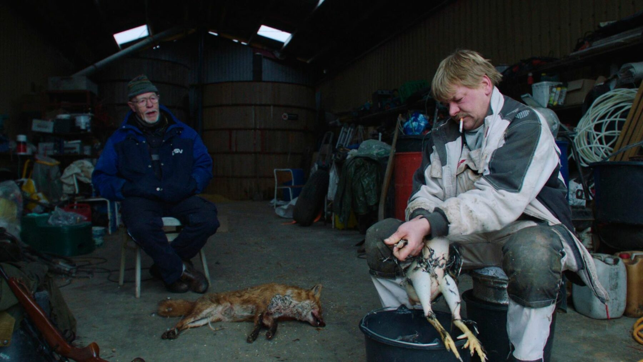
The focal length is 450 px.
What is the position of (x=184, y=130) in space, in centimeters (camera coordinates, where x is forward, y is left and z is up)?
(317, 96, 35)

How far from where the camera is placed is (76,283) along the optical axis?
3217 mm

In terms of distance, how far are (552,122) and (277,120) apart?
26.6ft

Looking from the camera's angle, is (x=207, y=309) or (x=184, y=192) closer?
(x=207, y=309)

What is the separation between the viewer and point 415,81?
259 inches

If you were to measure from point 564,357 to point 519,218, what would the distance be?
2.41ft

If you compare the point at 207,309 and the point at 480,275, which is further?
the point at 207,309

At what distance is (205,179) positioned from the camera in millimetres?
3086

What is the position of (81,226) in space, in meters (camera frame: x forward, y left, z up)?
(4.24, 2.25, -0.42)

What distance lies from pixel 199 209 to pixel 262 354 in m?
1.28

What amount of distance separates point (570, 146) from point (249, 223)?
423cm

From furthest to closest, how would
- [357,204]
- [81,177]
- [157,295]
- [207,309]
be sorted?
[81,177], [357,204], [157,295], [207,309]

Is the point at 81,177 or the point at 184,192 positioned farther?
the point at 81,177

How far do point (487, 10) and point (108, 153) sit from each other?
4.76 m

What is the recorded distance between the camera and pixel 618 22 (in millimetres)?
3541

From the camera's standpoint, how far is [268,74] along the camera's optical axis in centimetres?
1274

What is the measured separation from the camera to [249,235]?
532 centimetres

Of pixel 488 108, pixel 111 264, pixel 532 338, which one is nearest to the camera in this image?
pixel 532 338

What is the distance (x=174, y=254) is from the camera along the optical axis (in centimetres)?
279

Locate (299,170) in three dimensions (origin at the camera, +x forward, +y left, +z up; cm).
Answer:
(884, 43, 20)

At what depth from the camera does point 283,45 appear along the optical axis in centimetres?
1205

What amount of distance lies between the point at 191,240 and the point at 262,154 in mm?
7813

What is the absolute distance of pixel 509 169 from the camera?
56.2 inches
